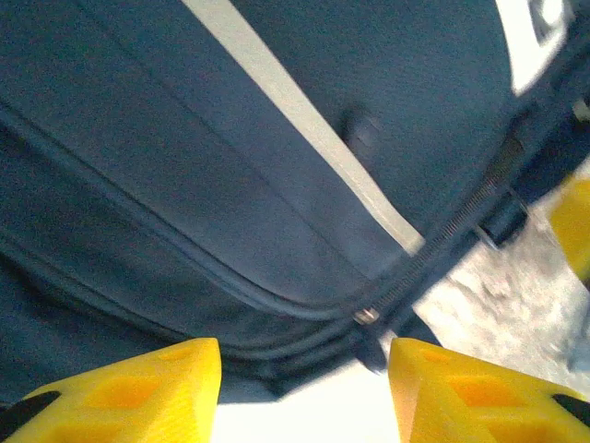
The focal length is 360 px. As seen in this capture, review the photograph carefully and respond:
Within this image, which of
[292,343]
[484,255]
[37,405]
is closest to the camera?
[37,405]

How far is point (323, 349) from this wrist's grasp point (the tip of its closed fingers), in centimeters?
12.4

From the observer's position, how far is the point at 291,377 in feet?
0.671

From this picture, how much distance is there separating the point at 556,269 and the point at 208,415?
0.355 metres

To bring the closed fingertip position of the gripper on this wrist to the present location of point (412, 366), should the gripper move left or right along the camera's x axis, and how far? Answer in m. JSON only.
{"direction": "right", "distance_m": 0.023}

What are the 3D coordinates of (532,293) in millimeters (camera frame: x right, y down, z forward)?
(210, 63, 315)

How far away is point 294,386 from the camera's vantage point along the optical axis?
20.7 cm

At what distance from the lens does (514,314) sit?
0.309 meters

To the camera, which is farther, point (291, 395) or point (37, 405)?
point (291, 395)

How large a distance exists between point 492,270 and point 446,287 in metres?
0.052

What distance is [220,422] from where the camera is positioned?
19.4 centimetres

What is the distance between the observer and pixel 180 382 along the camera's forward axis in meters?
0.068

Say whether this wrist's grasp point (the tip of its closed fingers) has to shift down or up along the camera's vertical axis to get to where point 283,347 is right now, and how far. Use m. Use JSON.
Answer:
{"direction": "down", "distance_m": 0.034}

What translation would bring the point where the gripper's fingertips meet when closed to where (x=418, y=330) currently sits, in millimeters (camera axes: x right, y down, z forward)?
(85, 41, 156)

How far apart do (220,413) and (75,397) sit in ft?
0.490

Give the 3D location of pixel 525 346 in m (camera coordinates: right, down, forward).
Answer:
(0.211, 0.114, 0.326)

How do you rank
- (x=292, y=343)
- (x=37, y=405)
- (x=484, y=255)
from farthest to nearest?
(x=484, y=255), (x=292, y=343), (x=37, y=405)

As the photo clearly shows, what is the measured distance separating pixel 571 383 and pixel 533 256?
185mm

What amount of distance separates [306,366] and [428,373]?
14.9cm

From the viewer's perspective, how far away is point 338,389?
22.9 centimetres

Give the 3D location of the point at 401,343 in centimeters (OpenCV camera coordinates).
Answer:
(2.6, 2.9, 8.5)

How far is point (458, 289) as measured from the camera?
0.879 feet

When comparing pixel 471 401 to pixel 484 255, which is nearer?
pixel 471 401

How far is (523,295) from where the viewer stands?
1.015 feet

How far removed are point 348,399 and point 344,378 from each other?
1.7 centimetres

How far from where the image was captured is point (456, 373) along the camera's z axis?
0.070 m

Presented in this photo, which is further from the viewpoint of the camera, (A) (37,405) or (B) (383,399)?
(B) (383,399)
